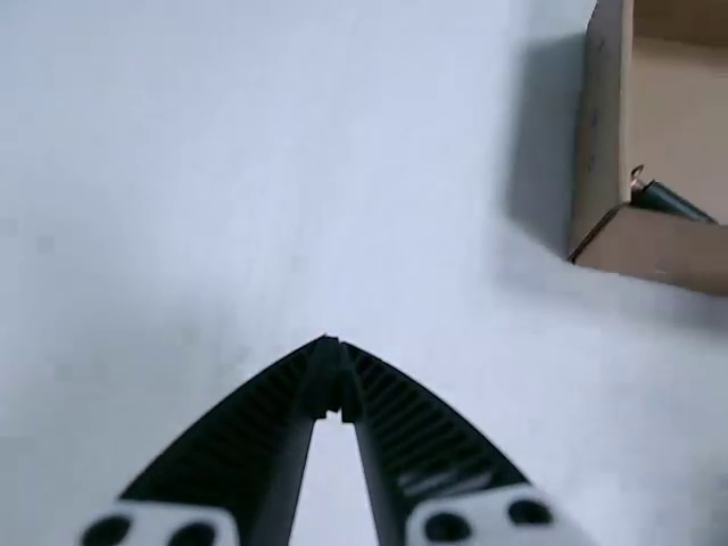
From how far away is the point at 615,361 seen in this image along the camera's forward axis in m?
0.210

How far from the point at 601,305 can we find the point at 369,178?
119 millimetres

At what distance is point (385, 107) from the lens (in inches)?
10.78

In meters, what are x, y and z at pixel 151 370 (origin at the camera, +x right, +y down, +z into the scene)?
(-0.084, 0.039, 0.205)

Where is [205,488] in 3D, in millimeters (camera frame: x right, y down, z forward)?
(-25, 34, 83)

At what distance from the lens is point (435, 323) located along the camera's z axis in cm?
21.5

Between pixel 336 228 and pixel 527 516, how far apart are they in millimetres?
172

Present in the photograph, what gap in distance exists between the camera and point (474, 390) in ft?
0.667

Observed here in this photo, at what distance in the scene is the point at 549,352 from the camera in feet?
0.692

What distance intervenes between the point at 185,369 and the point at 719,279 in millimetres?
217

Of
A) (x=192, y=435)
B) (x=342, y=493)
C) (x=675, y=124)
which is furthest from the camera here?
(x=675, y=124)

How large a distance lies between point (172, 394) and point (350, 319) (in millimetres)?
76

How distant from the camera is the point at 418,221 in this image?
238 millimetres

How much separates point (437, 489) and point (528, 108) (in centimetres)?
23.5

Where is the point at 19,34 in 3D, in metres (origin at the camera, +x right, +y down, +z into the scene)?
(-0.202, -0.140, 0.299)

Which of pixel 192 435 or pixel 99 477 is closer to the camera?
pixel 192 435

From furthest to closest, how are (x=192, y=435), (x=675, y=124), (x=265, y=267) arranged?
(x=675, y=124) > (x=265, y=267) > (x=192, y=435)

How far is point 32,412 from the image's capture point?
198mm

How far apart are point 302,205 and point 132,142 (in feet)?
0.309

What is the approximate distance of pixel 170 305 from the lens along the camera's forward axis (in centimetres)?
21.7

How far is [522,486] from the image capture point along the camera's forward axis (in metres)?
0.082

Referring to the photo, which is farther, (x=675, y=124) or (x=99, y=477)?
(x=675, y=124)
